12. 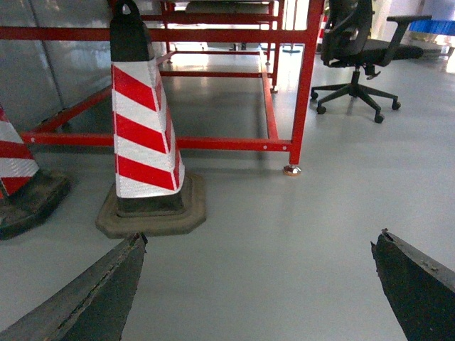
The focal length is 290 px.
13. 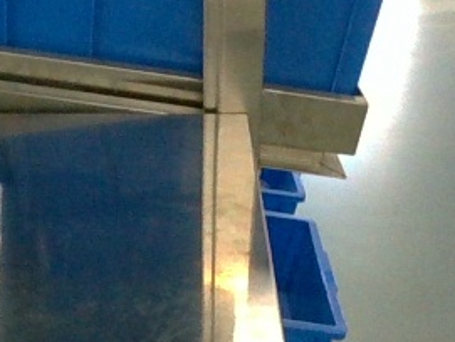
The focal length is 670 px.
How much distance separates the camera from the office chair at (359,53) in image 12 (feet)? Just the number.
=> 5.5
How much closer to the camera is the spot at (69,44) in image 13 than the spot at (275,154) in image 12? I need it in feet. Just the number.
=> 2.0
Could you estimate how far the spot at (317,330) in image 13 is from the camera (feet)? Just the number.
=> 4.0
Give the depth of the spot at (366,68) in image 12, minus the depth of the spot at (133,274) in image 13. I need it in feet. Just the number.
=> 4.6
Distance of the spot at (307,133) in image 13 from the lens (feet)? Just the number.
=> 2.7
